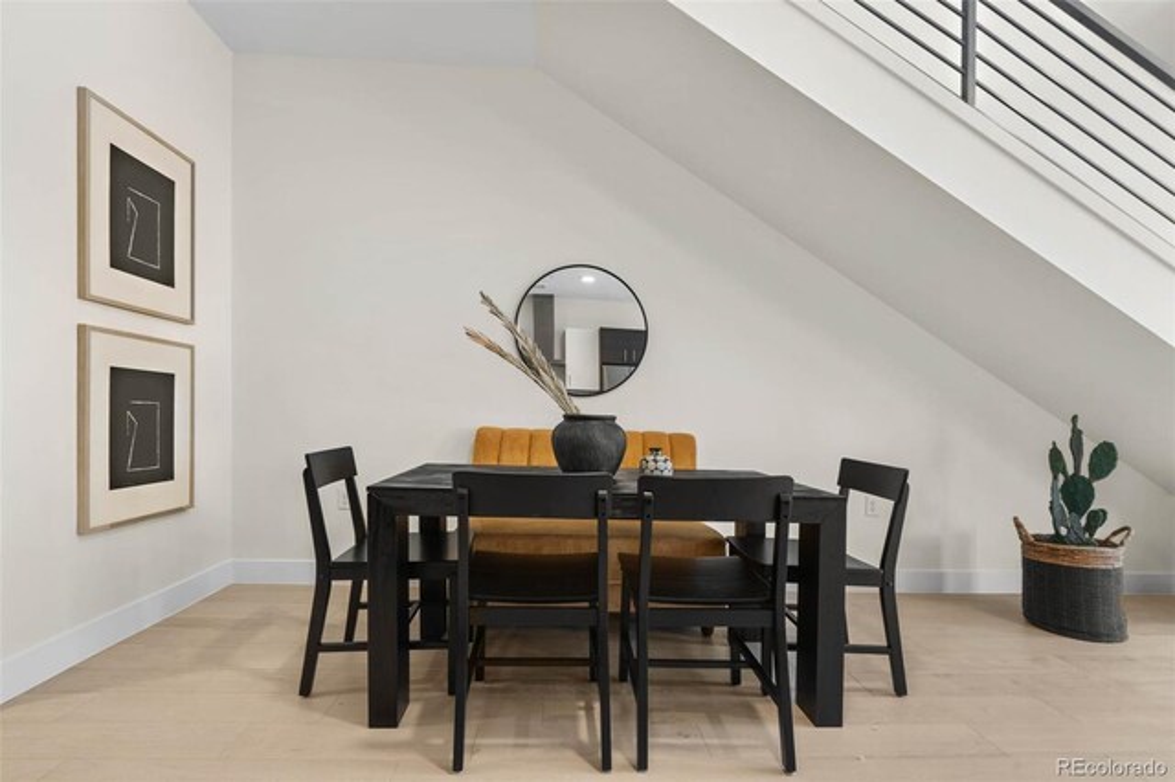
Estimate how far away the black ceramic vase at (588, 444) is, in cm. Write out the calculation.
Edge pixels: (551, 444), (626, 444)
Real size ~ 26.7 cm
Size in pixels = 626 - 551 = 75 px
Focal length ~ 620 px
Depth = focal length * real size / size in pixels = 620 * 26.7 / 75 = 220.7 cm
